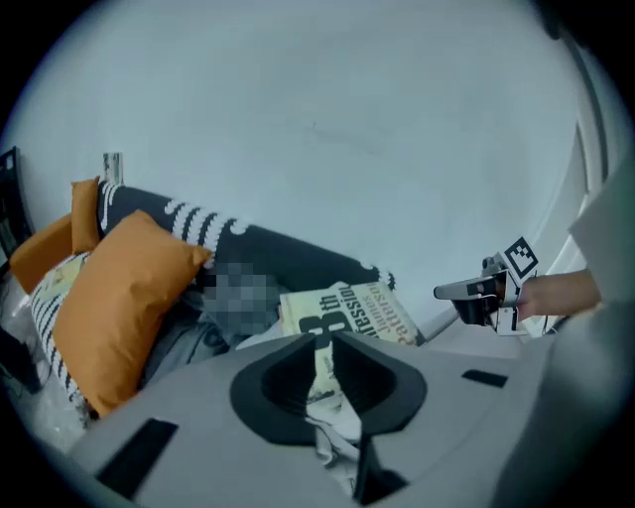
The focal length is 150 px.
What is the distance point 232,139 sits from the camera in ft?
1.23

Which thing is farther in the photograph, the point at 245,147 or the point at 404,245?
the point at 404,245

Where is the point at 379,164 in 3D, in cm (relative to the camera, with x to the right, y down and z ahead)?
(19.4, -29.9, 42.2)

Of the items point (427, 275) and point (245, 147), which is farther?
point (427, 275)

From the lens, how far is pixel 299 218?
43.0 centimetres

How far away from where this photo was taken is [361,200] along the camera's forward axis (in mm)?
433

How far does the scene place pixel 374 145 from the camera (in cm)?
41.2

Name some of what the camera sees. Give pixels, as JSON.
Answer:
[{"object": "book", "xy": [362, 308]}]

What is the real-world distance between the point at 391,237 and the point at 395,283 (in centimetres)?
17.0

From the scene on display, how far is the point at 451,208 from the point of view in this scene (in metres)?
0.47

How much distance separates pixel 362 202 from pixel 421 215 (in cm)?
23.6

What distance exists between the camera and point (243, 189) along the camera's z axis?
0.40m

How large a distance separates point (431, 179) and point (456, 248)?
316 millimetres

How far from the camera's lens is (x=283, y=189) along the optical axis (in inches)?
16.14

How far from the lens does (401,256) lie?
489 mm

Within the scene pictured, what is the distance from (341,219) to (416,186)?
1.009ft

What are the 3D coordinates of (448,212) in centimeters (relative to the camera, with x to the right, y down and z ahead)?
(51.7, -17.3, 47.6)
